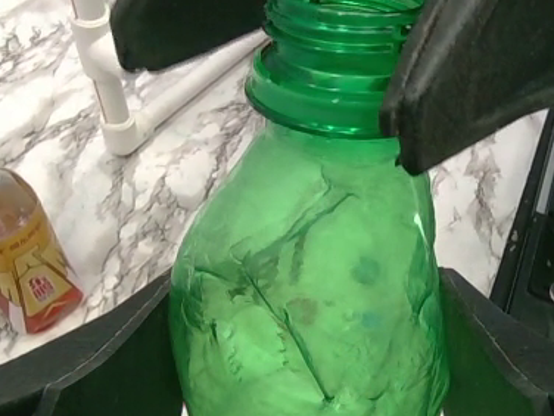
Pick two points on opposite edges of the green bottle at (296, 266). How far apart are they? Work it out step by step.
Physical size: about 5.3 cm
Edge pixels: (173, 275), (433, 258)
Apparent size = sqrt((433 - 173)^2 + (275 - 258)^2) = 261 px
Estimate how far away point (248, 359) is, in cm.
10.7
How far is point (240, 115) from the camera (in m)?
0.67
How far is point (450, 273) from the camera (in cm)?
13.8
